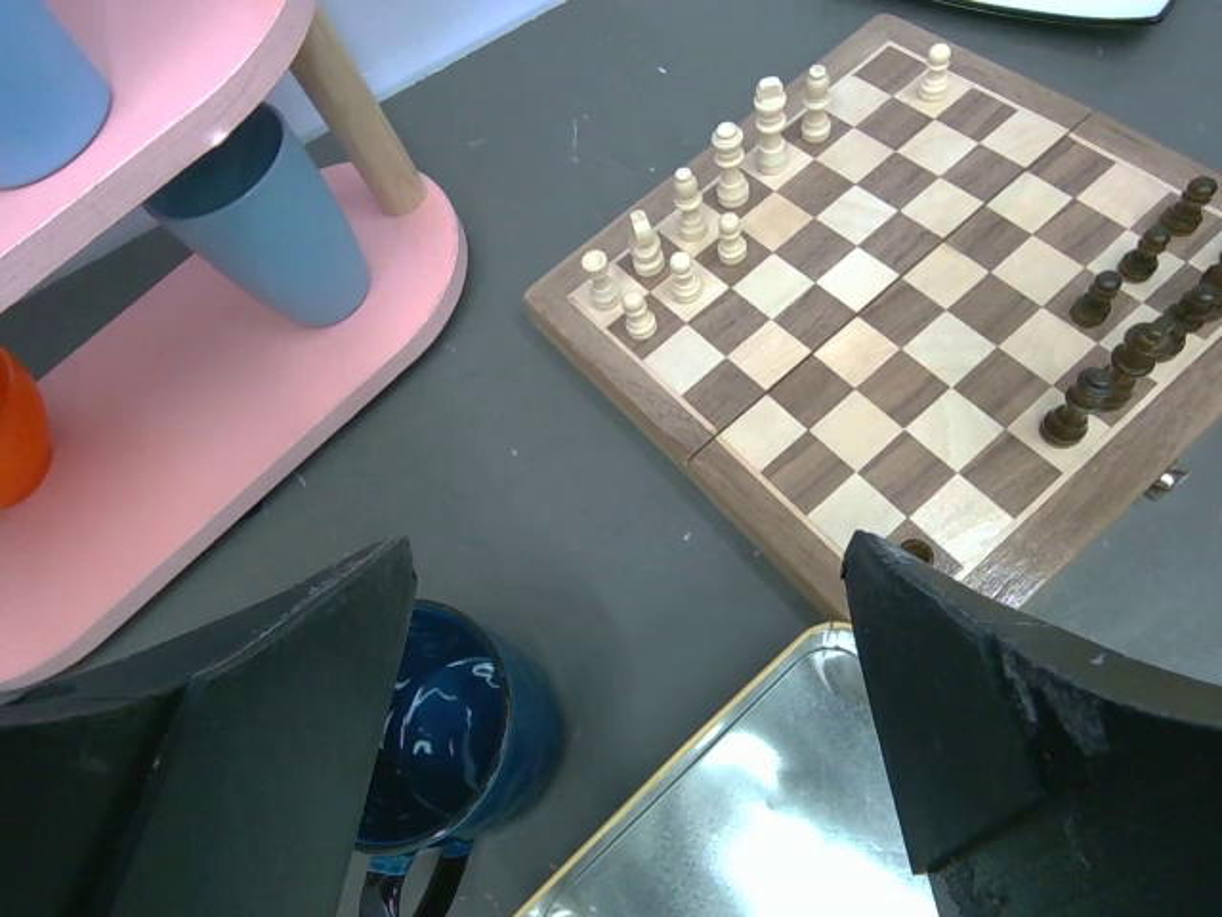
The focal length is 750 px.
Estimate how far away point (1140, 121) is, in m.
0.409
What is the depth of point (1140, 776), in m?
0.062
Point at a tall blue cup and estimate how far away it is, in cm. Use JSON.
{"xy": [252, 205], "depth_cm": 34.1}
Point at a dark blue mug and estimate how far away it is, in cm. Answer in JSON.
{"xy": [472, 740], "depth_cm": 34.2}
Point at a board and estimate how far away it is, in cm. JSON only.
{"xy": [860, 377], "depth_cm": 35.3}
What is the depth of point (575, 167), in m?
0.483
